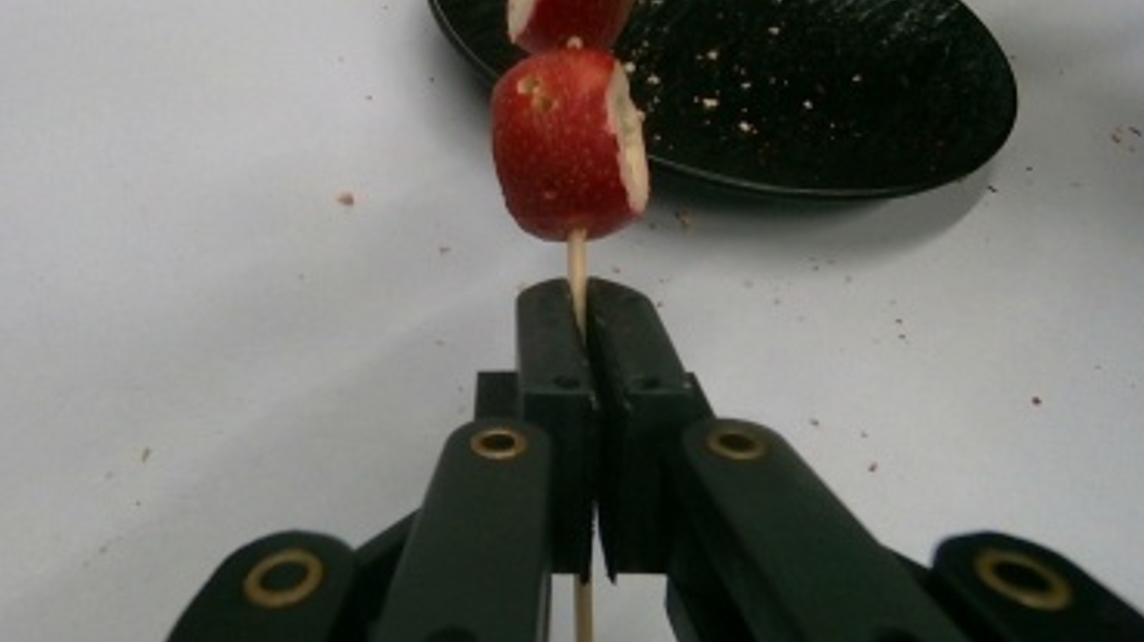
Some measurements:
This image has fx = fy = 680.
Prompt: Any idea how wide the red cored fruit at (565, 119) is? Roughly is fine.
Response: 2 cm.

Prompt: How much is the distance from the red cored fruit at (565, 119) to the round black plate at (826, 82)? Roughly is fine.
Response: 19 cm.

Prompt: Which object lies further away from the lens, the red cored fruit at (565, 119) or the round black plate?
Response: The round black plate.

